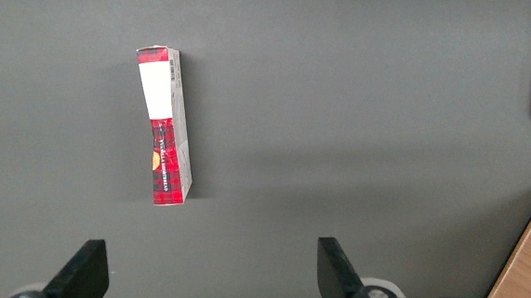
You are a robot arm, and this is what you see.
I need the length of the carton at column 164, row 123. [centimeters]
around 21.3 centimeters
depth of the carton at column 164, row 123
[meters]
Estimated at 0.472 meters.
